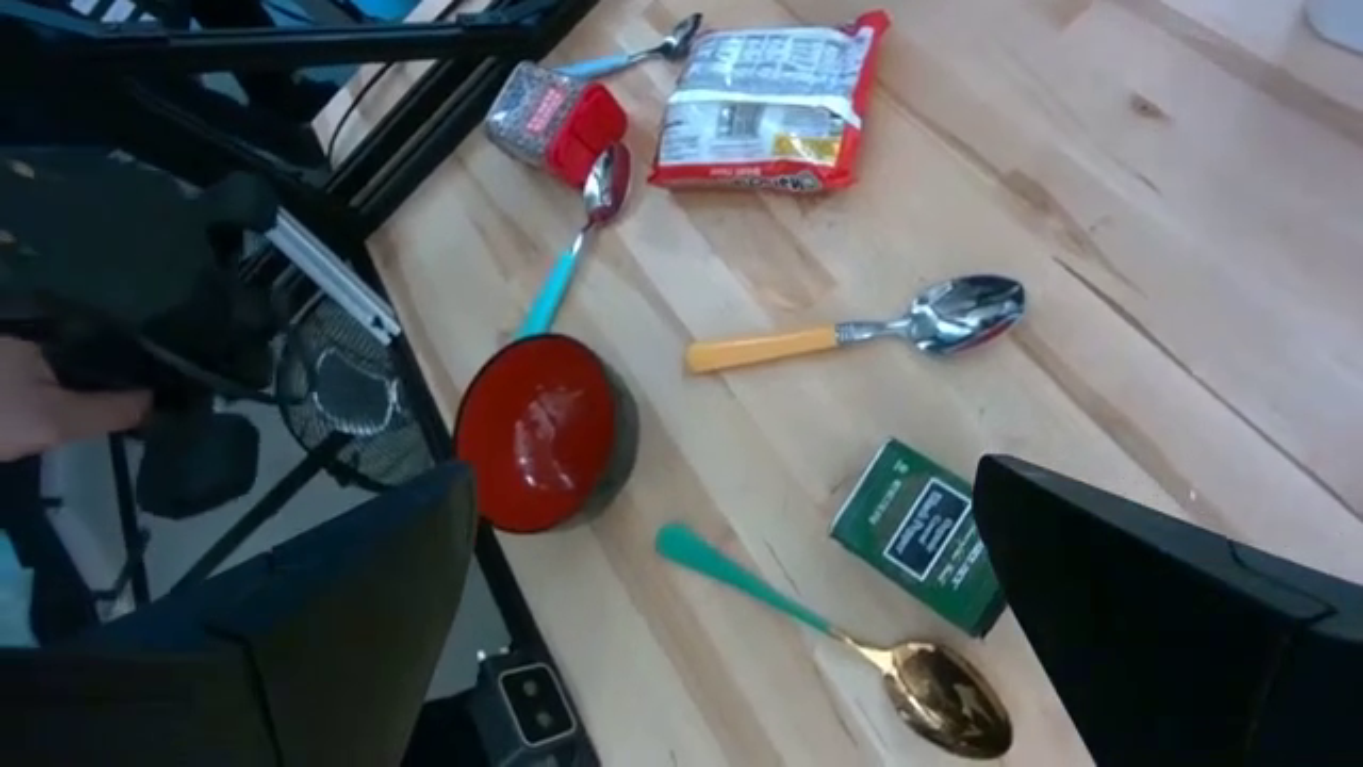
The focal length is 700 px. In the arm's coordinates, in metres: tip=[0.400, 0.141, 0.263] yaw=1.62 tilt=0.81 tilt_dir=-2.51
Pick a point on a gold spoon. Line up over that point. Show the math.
Gold spoon: at (852, 638)
Going straight down, the gripper lands at: (980, 556)
Gap right in the picture ≈ -0.063 m
Gap up in the picture ≈ -0.039 m
Picture right, in the arm's axes = (cos(yaw), sin(yaw)) = (cos(1.62), sin(1.62)) = (-0.049, 0.999)
Picture up, in the arm's axes = (-sin(yaw), cos(yaw)) = (-0.999, -0.049)
Move = gap right × picture right + gap up × picture up = -0.063 × (-0.049, 0.999) + (-0.039) × (-0.999, -0.049) = (0.042, -0.061) m
Goal = tip + move = (0.400, 0.141) + (0.042, -0.061) = (0.442, 0.080) m
Length of the move = √(0.042² + (-0.061)²) = 0.074 m
Lined up before moving (within 0.02 m)? 0.074 ≥ 0.02, so no
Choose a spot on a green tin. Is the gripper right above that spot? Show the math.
Green tin: at (921, 529)
Going straight down, the gripper lands at: (980, 556)
Gap right in the picture ≈ -0.019 m
Gap up in the picture ≈ 0.011 m
Picture right, in the arm's axes = (cos(yaw), sin(yaw)) = (cos(1.62), sin(1.62)) = (-0.049, 0.999)
Picture up, in the arm's axes = (-sin(yaw), cos(yaw)) = (-0.999, -0.049)
Move = gap right × picture right + gap up × picture up = -0.019 × (-0.049, 0.999) + 0.011 × (-0.999, -0.049) = (-0.010, -0.020) m
Goal = tip + move = (0.400, 0.141) + (-0.010, -0.020) = (0.390, 0.121) m
Length of the move = √((-0.010)² + (-0.020)²) = 0.022 m
Lined up (within 0.02 m)? 0.022 ≥ 0.02, so no
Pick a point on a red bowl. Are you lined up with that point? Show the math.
Red bowl: at (546, 435)
Going straight down, the gripper lands at: (980, 556)
Gap right in the picture ≈ -0.230 m
Gap up in the picture ≈ 0.074 m
Picture right, in the arm's axes = (cos(yaw), sin(yaw)) = (cos(1.62), sin(1.62)) = (-0.049, 0.999)
Picture up, in the arm's axes = (-sin(yaw), cos(yaw)) = (-0.999, -0.049)
Move = gap right × picture right + gap up × picture up = -0.230 × (-0.049, 0.999) + 0.074 × (-0.999, -0.049) = (-0.063, -0.233) m
Goal = tip + move = (0.400, 0.141) + (-0.063, -0.233) = (0.337, -0.092) m
Length of the move = √((-0.063)² + (-0.233)²) = 0.241 m
Lined up (within 0.02 m)? 0.241 ≥ 0.02, so no
